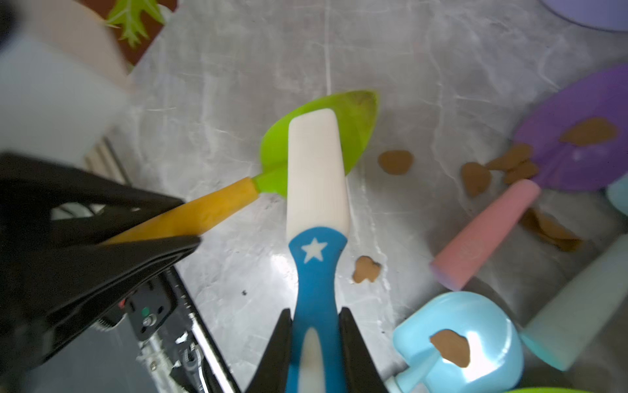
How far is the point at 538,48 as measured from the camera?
0.645 ft

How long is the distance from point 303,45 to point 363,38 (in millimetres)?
75

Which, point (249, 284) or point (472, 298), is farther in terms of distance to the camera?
point (249, 284)

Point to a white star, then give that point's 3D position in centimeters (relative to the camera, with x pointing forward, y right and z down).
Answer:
[314,250], at (10.1, 0.1, 2.3)

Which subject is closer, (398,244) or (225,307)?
(398,244)

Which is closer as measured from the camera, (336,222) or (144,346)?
(336,222)

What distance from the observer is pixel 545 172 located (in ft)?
0.587

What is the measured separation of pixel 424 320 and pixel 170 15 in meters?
0.590

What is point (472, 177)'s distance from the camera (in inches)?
7.79

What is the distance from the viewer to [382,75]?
9.46 inches

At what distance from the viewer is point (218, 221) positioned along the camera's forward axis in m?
0.148

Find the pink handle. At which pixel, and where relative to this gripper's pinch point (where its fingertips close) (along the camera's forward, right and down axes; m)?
(482, 235), offset (0.072, 0.128, -0.023)

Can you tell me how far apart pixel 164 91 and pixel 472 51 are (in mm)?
416

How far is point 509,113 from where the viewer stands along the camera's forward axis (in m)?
0.197

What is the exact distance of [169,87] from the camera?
0.349 meters

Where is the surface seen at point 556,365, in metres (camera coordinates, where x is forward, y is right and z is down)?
(0.145, 0.161, 0.104)

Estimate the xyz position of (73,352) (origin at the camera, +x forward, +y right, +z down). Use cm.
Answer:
(32.7, -35.4, 21.6)

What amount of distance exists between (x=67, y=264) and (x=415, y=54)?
29.7 cm

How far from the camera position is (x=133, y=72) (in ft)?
1.267

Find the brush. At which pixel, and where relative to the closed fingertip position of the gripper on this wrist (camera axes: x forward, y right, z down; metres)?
(317, 177), offset (0.030, 0.002, -0.060)
